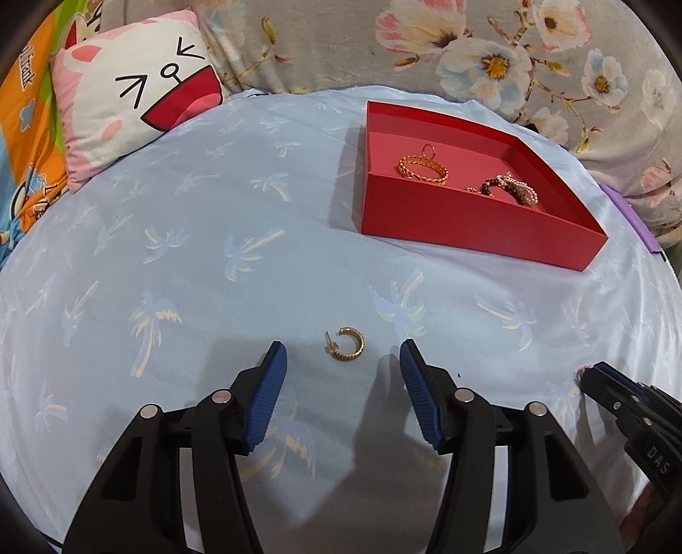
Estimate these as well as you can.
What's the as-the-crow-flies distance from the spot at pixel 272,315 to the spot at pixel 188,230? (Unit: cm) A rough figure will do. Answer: about 11 centimetres
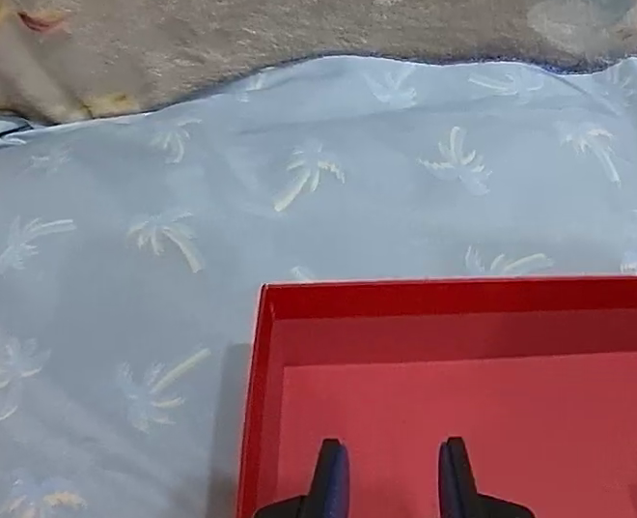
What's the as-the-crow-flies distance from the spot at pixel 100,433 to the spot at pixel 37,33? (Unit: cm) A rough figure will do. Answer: about 30 centimetres
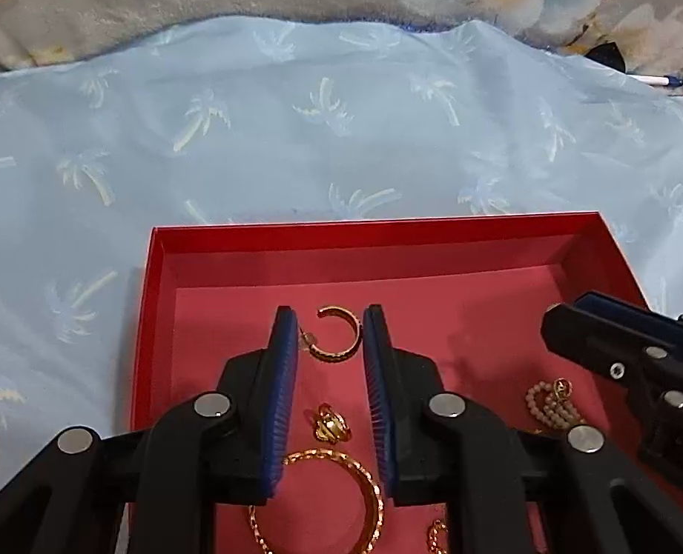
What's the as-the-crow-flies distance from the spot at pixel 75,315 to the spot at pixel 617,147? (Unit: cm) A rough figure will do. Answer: about 40 centimetres
